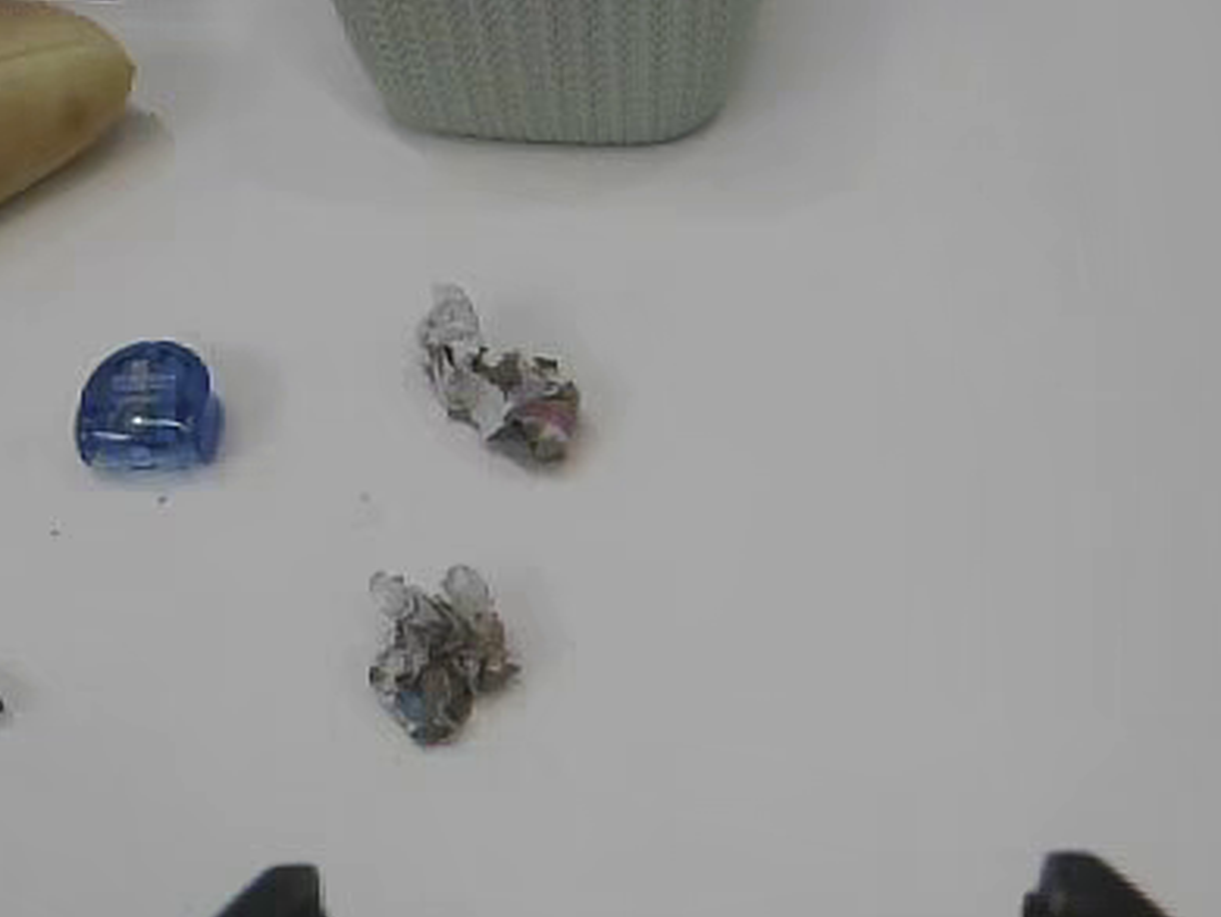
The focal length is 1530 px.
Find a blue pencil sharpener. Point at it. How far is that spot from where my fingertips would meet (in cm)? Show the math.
Where the fingertips would meet: at (667, 904), depth ≈ 12.1 cm
Blue pencil sharpener: at (151, 414), depth ≈ 43.6 cm
Ahead = object depth - fingertip depth = 43.6 - 12.1 = 31.5 cm
Right of the fingertips ≈ -14.9 cm
Down from the fingertips ≈ -7.3 cm
Total distance = sqrt(ahead^2 + right^2 + down^2) = sqrt(31.5^2 + (-14.9)^2 + (-7.3)^2) = 35.6 cm
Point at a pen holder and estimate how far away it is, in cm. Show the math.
Position in the image: (583, 17)
Edges: (342, 17), (752, 17)
Size in pixels = 752 - 342 = 410 px
Real size ≈ 13.3 cm
Depth = focal length * real size / size in pixels = 1530 * 13.3 / 410 = 49.6 cm
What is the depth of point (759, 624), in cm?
41.4
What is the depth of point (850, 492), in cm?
44.1
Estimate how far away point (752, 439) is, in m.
0.454
